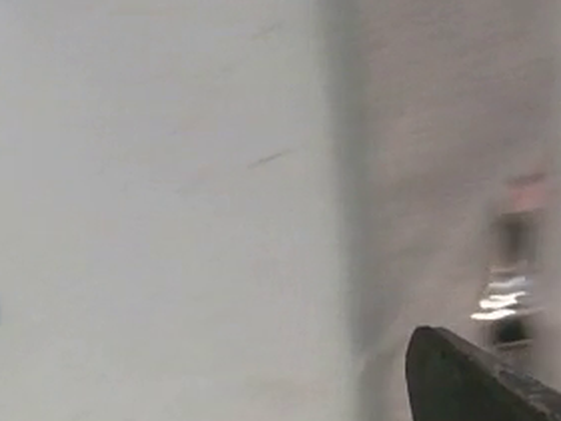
The range from the camera to the spot at pixel (x=560, y=242) is 15.3 inches.
The range from the camera to the spot at pixel (x=410, y=250) is 14.0 inches.
The range from the camera to the case at (x=458, y=124) is 14.1 inches.
The range from the camera to the spot at pixel (x=168, y=88) is 12.2 inches.
The range from the camera to the spot at pixel (x=458, y=412) is 4.9 inches.
The range from the camera to the spot at pixel (x=302, y=268) is 13.4 inches.
Between the spot at pixel (x=424, y=104) and the spot at pixel (x=38, y=140), the nearer to the camera turns out to be the spot at pixel (x=38, y=140).
